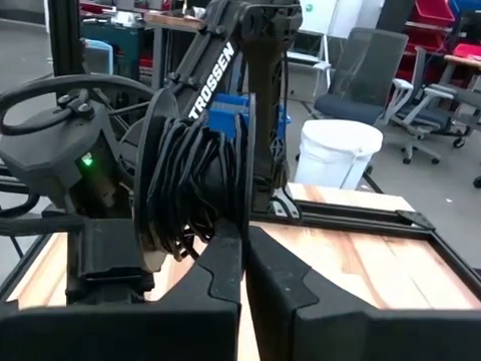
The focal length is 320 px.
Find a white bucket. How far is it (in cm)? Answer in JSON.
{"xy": [341, 143], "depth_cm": 165.6}
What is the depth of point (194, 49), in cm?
35.1
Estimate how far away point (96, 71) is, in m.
2.171
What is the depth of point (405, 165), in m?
3.109
